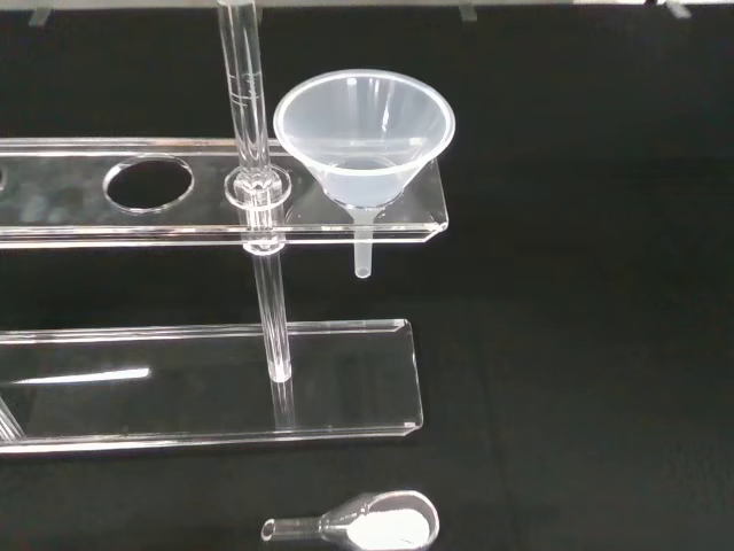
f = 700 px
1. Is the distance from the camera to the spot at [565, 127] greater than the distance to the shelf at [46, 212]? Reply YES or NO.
YES
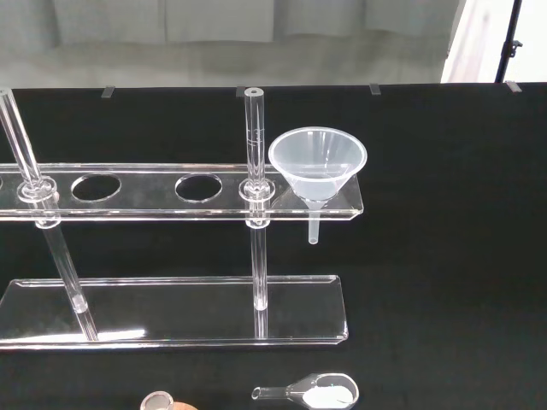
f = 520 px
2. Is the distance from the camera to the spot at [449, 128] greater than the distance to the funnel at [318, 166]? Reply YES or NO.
YES
